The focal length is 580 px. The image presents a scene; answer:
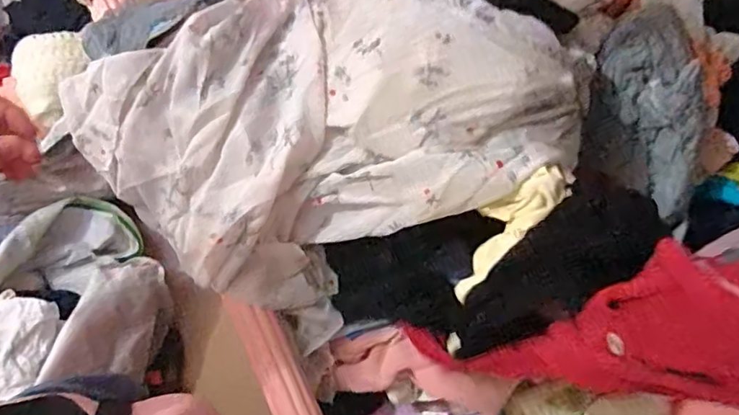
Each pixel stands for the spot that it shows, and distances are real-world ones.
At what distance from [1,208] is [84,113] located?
0.765m

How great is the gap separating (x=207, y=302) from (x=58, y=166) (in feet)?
1.446

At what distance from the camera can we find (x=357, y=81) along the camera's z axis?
57.4cm

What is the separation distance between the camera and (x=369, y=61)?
57.8 centimetres

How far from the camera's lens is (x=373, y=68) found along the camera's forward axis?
0.571 m

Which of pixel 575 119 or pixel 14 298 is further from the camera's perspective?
pixel 14 298

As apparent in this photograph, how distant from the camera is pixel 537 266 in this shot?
622 mm

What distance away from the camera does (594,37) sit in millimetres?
719

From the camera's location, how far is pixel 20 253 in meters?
1.086

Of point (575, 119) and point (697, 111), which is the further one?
point (697, 111)

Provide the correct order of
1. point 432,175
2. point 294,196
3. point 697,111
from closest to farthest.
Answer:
point 432,175, point 294,196, point 697,111

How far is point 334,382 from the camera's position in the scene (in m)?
0.664

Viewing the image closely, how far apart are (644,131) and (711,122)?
118 millimetres

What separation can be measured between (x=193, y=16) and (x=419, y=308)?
0.391 m

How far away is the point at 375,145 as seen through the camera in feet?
1.837

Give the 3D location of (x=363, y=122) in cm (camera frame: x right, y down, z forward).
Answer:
(-0.8, -8.4, 55.7)

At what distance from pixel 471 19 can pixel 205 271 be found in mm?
370

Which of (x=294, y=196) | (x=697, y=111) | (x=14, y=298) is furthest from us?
(x=14, y=298)

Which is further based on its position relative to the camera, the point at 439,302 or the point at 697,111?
the point at 697,111

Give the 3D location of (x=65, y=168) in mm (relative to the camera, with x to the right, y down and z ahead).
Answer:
(-625, -79, 1126)

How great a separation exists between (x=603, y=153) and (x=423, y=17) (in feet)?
1.009

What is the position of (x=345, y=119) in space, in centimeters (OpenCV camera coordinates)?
(-2.5, -8.8, 56.8)

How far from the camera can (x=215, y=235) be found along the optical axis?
1.914ft
